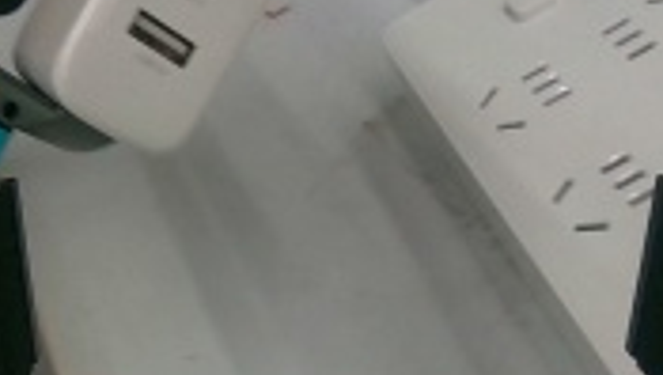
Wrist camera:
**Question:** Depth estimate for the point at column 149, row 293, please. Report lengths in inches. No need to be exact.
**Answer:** 11 inches

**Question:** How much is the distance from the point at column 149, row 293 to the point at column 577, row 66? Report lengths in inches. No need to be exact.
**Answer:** 6 inches

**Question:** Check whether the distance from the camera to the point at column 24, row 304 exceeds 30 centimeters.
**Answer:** No

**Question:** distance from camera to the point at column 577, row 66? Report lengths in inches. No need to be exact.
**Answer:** 9 inches

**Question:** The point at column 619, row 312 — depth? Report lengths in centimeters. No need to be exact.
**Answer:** 19 centimeters

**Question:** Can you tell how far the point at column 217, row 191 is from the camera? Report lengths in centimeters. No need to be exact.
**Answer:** 31 centimeters

